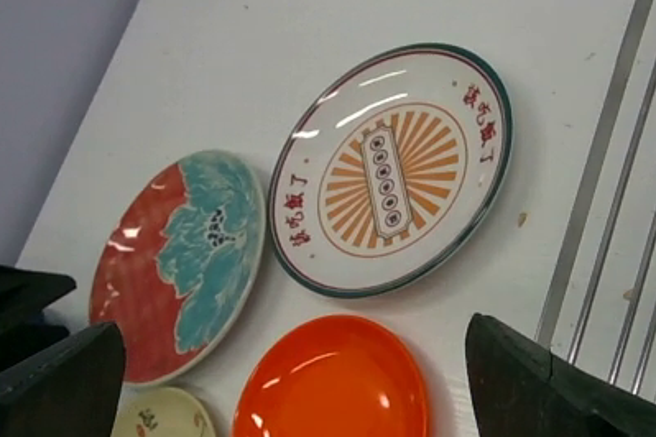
To center on the floral plate at pixel (176, 268), the arm must translate left.
The left-right offset of the white sunburst plate at pixel (388, 173) with respect to the end effector is 5.8 centimetres to the right.
Moving straight along its axis, the tool tip reaches the level of the white sunburst plate at pixel (388, 173) after 26.3 centimetres.
Looking down the gripper's axis, the fingertips are behind the orange-red plate at pixel (334, 414) by 10.4 centimetres.
Projected onto the approach axis, the distance from the fingertips to the floral plate at pixel (176, 268) comes to 27.4 centimetres.
Taken left-right from the claw, the orange-red plate at pixel (334, 414) is located 1.7 centimetres to the right.
